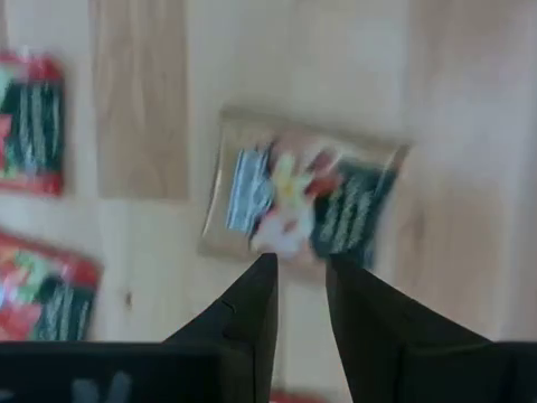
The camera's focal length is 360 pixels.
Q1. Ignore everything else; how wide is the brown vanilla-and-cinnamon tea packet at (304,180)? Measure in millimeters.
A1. 71 millimeters, roughly.

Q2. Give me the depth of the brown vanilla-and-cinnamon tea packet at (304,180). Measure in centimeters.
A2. Close to 14.9 centimeters.

